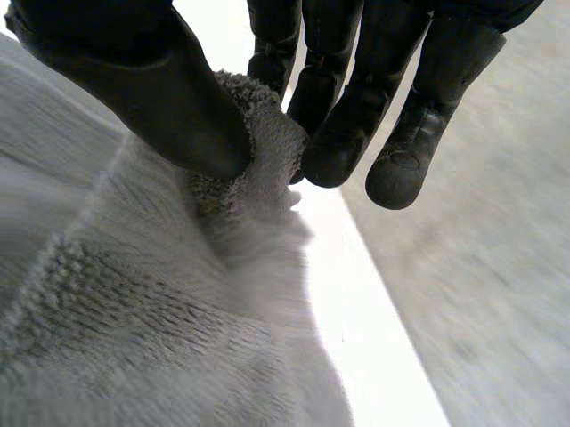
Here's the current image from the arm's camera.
The z-distance from the camera to pixel [555, 151] is fifty-two centimetres.
From where the picture was taken, pixel [328, 281] is about forty-three centimetres away.
As for pixel [381, 280] and pixel [549, 393], the farther away is pixel [381, 280].
Straight-line distance, pixel [549, 393] to pixel [541, 141]: thirty-six centimetres.
As for pixel [541, 141] and pixel [241, 50], the farther away is pixel [241, 50].
Pixel [447, 274] appears at a camera distance of fifty-six centimetres.
The direct distance between pixel [447, 274] and pixel [381, 280] works out to eleven centimetres.
